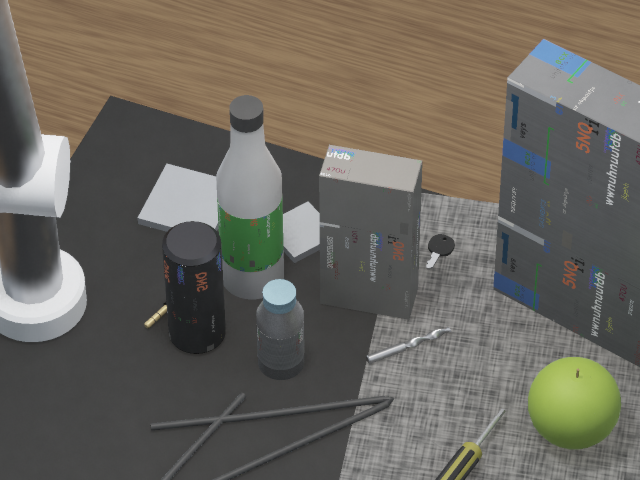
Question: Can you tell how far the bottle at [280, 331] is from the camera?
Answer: It's about 244 cm away.

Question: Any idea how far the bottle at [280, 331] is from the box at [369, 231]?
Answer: The distance is about 12 cm.

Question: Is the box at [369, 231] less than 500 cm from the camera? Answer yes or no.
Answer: yes

